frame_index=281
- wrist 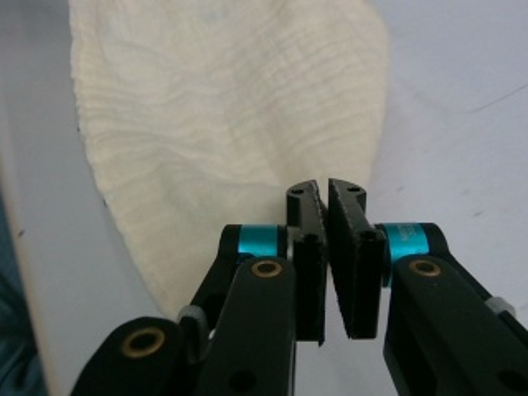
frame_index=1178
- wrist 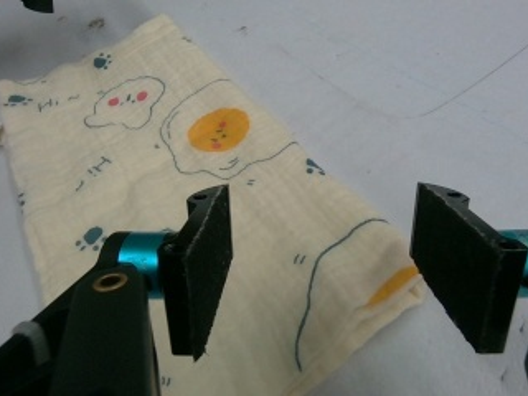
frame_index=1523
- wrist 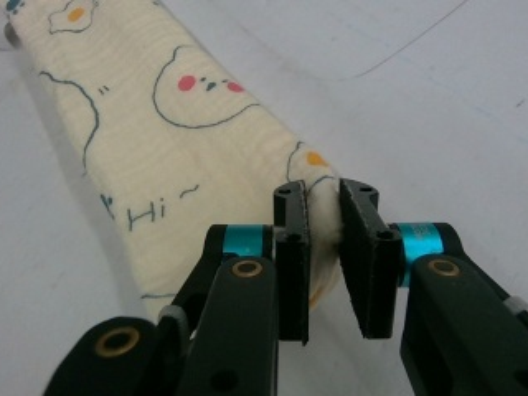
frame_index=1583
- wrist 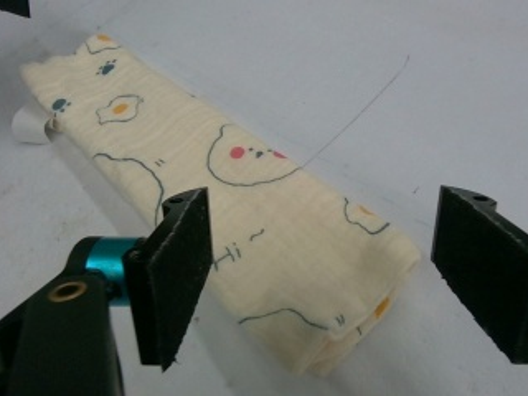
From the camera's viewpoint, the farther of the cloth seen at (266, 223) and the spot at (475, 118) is the spot at (475, 118).
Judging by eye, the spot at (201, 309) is 0.167 m from the camera.
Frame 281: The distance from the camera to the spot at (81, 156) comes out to 0.234 m.
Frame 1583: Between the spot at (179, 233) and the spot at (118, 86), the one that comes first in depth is the spot at (179, 233).
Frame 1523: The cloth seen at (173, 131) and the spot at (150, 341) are 0.101 m apart.
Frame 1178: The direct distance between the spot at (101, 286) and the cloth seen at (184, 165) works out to 0.147 m.
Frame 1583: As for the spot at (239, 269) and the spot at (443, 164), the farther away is the spot at (443, 164).
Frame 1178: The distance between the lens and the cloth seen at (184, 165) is 0.209 m.
